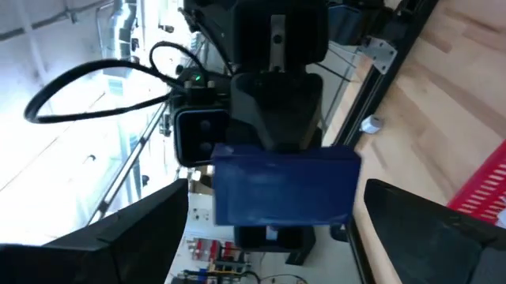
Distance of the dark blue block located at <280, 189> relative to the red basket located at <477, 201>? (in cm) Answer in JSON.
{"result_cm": 27.9}
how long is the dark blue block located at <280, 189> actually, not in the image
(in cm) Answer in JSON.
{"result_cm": 6.1}
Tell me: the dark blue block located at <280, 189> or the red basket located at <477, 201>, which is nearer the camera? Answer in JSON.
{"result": "dark blue block"}
